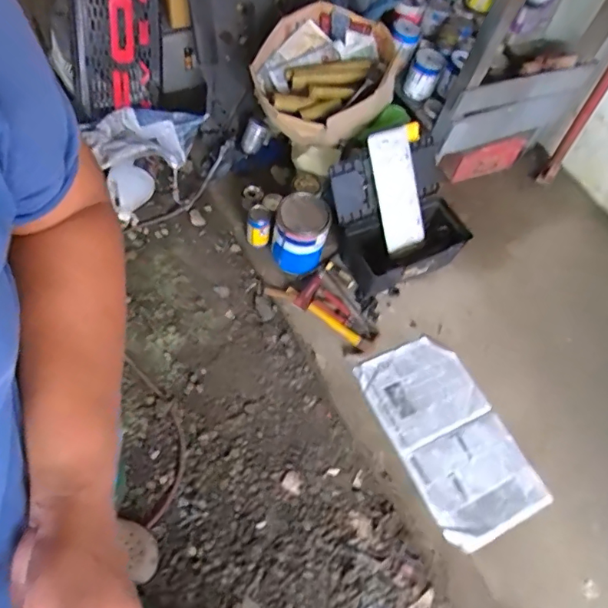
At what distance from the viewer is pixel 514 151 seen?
183.9cm

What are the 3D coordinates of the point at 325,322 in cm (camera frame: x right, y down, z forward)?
(6.8, 5.7, 158.2)

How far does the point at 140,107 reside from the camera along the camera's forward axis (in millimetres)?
1839

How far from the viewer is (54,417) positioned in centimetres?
31.8

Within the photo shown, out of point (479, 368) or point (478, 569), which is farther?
point (479, 368)

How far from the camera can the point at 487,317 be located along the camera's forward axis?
1.551m

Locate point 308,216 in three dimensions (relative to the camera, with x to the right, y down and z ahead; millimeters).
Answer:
(16, -279, 1578)

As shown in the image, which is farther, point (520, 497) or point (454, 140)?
point (454, 140)

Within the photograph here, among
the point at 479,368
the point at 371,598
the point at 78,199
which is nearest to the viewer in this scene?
the point at 78,199

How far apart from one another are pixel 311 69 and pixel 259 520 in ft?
4.677

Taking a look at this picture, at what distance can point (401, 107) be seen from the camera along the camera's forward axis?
5.851 ft

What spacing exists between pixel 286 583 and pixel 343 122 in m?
1.336

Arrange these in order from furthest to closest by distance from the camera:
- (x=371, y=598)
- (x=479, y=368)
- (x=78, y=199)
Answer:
1. (x=479, y=368)
2. (x=371, y=598)
3. (x=78, y=199)

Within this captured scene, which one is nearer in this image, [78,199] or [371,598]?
[78,199]

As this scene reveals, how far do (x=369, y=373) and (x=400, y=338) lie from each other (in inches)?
6.10

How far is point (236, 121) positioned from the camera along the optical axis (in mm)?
1905

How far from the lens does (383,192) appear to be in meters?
1.600

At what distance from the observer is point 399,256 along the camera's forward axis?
1.716 m

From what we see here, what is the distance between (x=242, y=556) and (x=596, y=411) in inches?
44.35

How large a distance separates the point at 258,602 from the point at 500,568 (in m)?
0.608

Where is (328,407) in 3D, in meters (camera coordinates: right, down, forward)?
(0.074, 0.305, 1.511)

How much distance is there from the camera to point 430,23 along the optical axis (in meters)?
1.901

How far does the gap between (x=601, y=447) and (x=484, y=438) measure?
1.254 feet
